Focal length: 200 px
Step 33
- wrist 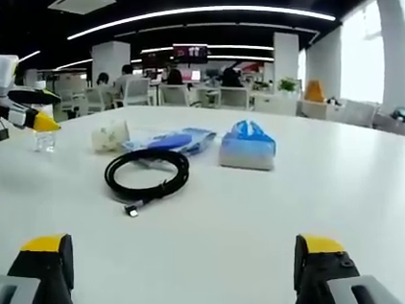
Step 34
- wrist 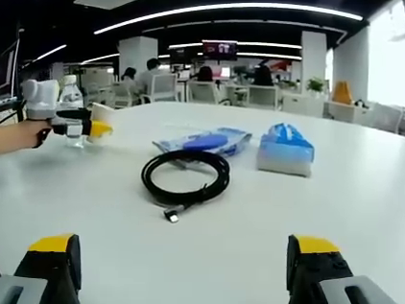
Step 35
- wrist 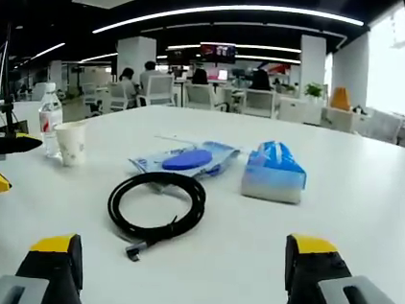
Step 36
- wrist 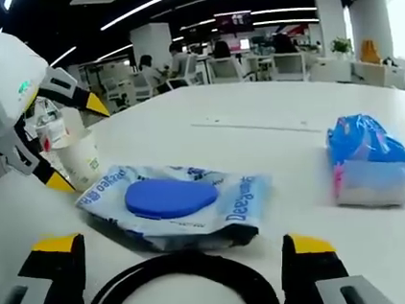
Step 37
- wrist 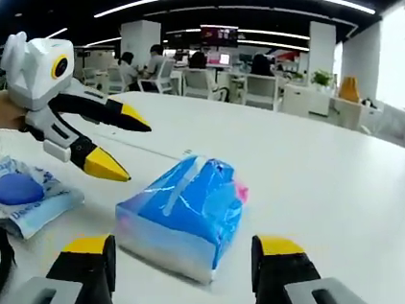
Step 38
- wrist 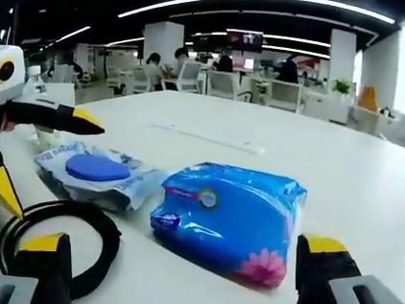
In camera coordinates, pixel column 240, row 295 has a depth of 13.5 centimeters.
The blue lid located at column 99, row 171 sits 24.7 centimeters from the camera.
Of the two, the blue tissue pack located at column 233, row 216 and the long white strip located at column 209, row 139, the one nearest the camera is the blue tissue pack.
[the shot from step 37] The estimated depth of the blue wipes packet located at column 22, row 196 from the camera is 17.9 centimeters.
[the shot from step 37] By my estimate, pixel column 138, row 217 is 15.5 centimeters from the camera.
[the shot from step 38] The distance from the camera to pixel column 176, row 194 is 18.0 centimeters.
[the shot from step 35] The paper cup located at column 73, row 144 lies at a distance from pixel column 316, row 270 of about 42.4 centimeters.
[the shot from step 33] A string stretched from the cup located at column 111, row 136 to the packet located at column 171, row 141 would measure 13.4 centimeters.
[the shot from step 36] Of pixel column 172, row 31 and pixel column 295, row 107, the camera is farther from pixel column 172, row 31.
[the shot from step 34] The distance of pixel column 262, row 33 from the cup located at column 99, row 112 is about 527.5 centimeters.
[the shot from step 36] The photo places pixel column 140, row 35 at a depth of 388.7 centimeters.
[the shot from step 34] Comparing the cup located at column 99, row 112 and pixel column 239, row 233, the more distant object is the cup located at column 99, row 112.
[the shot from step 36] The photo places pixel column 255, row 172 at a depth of 26.8 centimeters.
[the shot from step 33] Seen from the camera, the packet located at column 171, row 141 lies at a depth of 43.8 centimeters.
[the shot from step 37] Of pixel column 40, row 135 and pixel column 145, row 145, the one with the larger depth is pixel column 145, row 145.
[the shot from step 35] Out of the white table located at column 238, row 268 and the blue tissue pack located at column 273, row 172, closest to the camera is the white table.
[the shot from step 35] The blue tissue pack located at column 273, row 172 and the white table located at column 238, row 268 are 16.1 centimeters apart.
